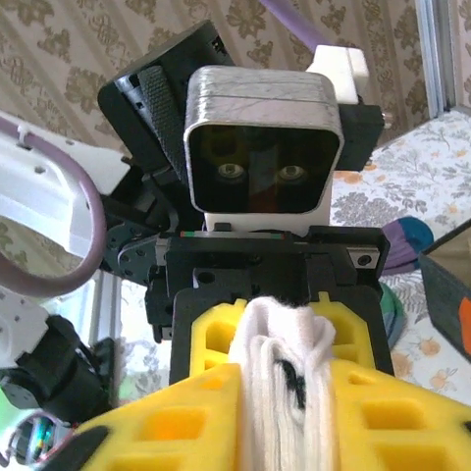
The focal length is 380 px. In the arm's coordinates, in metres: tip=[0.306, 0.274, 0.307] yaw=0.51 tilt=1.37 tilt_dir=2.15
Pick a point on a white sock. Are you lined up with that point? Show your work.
White sock: at (287, 392)
Spot straight below the gripper: (284, 381)
Offset right in the picture ≈ 0.004 m
Offset up in the picture ≈ -0.008 m
Picture right, in the arm's axes = (cos(yaw), sin(yaw)) = (cos(0.51), sin(0.51)) = (0.873, 0.488)
Picture up, in the arm's axes = (-sin(yaw), cos(yaw)) = (-0.488, 0.873)
Move = offset right × picture right + offset up × picture up = 0.004 × (0.873, 0.488) + (-0.008) × (-0.488, 0.873) = (0.007, -0.005) m
New position = tip + move = (0.306, 0.274) + (0.007, -0.005) = (0.313, 0.269) m
Length of the move = √(0.007² + (-0.005)²) = 0.009 m
Lined up (within 0.02 m)? 0.009 < 0.02, so yes
